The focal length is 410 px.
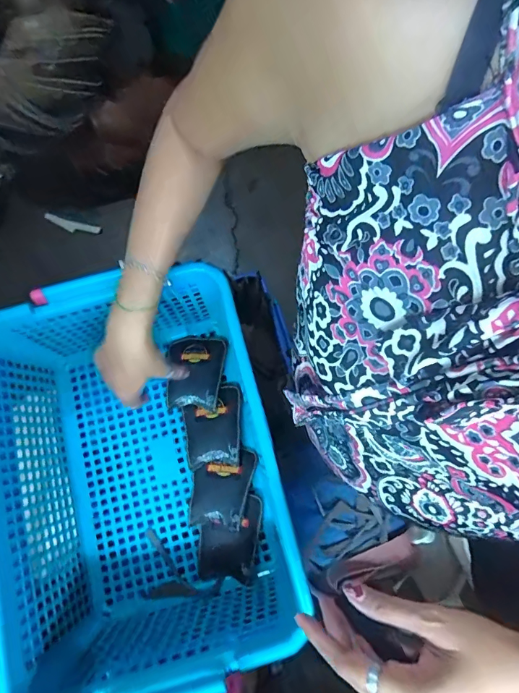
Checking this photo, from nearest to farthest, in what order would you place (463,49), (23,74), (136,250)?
(463,49), (136,250), (23,74)

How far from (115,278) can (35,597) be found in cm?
37.2

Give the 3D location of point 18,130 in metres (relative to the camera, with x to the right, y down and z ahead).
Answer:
(-0.619, -0.554, 1.041)

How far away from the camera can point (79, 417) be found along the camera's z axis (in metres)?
0.612

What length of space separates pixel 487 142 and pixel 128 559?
2.013ft

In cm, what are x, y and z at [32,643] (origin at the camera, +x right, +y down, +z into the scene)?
(-24.0, 31.5, 43.0)

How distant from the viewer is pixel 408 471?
305 mm

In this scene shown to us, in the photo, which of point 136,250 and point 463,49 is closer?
point 463,49

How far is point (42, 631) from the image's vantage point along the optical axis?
447mm

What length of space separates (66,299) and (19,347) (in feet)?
0.392

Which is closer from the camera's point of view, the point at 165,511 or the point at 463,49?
the point at 463,49

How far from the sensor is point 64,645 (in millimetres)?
488

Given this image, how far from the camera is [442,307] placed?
7.92 inches

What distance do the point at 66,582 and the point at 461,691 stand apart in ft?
1.520

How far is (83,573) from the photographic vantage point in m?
0.559

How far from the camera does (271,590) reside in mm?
501

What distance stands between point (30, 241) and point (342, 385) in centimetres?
130.8

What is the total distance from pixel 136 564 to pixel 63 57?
1108 mm

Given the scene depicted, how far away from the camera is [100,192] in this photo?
1.230 meters

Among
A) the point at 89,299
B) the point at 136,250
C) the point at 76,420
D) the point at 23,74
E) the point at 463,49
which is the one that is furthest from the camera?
the point at 23,74

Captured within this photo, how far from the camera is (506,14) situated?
131mm

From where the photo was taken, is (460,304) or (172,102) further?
(172,102)

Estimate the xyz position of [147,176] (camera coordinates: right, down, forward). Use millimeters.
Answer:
(-113, -171, 409)
